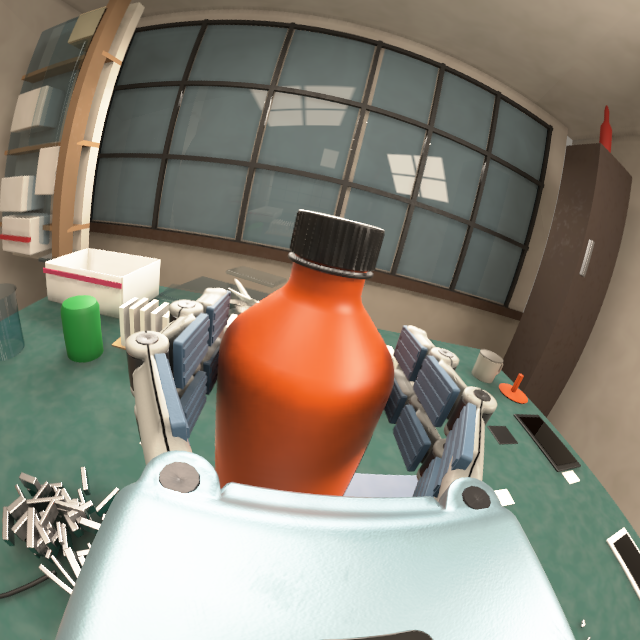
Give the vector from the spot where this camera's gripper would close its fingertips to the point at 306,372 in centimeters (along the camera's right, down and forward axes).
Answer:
(-0.1, 0.1, -3.2)

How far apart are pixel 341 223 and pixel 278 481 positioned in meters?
0.12

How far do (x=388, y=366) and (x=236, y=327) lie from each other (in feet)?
0.25

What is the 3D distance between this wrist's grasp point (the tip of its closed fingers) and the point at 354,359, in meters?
0.03

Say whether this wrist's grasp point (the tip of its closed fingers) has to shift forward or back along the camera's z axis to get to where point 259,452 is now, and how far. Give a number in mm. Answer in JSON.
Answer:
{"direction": "back", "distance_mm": 21}

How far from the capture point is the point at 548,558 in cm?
33.4

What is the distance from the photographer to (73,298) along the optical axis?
0.60 m

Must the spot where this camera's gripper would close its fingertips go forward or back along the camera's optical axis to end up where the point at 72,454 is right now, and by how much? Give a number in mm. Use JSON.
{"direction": "forward", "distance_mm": 228}

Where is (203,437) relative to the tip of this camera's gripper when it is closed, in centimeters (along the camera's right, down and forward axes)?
(-23.8, 22.5, 39.7)

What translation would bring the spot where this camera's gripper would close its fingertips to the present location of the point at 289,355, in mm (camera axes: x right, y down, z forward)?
(-8, -5, -30)

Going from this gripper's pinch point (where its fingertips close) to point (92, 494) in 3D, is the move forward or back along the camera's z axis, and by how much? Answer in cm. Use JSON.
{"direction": "forward", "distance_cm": 18.0}

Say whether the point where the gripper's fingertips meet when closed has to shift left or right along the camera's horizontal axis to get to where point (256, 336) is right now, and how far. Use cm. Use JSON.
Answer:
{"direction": "left", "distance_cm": 2.3}

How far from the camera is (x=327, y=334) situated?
4.84 inches

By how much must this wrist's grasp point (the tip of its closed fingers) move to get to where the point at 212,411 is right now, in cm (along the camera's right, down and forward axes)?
(-24.4, 19.2, 47.8)

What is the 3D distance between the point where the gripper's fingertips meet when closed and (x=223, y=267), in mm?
2241

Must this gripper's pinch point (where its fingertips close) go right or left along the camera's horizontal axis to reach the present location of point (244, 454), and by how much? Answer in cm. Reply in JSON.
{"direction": "left", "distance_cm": 3.3}

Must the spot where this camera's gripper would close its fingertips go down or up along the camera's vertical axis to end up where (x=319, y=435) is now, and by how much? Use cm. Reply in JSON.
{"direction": "down", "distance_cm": 3.0}

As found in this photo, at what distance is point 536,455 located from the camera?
0.67m

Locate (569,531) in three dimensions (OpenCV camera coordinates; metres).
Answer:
(0.606, 0.514, 0.389)
